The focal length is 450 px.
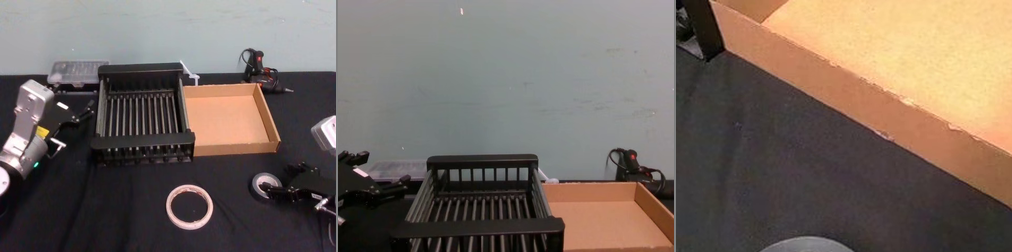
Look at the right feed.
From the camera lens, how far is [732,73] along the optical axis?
0.273 meters

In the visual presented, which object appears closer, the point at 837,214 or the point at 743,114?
the point at 837,214

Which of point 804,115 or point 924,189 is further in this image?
point 804,115

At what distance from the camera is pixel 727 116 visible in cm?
25.3

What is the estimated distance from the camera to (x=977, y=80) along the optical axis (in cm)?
26.0

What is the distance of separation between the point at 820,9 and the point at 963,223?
171mm

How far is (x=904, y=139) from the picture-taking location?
23.0cm

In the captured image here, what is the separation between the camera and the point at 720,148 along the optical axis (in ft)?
0.790

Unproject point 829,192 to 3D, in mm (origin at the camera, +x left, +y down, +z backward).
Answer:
(7, 33, -221)

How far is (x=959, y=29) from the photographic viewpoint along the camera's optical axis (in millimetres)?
286

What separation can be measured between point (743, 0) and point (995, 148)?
171 millimetres

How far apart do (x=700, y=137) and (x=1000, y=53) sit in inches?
7.18

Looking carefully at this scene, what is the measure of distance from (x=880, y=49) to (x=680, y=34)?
0.119 m

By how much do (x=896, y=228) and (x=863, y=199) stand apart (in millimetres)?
22

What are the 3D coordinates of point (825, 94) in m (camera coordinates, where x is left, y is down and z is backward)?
(0.009, -0.017, -0.248)

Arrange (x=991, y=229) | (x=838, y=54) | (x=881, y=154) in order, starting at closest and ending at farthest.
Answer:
1. (x=991, y=229)
2. (x=881, y=154)
3. (x=838, y=54)

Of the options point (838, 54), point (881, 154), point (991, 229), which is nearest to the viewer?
point (991, 229)

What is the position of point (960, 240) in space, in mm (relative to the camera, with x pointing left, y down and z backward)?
(-55, 54, -203)

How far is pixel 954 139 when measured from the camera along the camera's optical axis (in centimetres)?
20.3

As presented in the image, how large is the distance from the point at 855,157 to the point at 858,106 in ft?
0.088

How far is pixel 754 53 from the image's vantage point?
0.266m

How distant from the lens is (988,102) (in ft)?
0.821
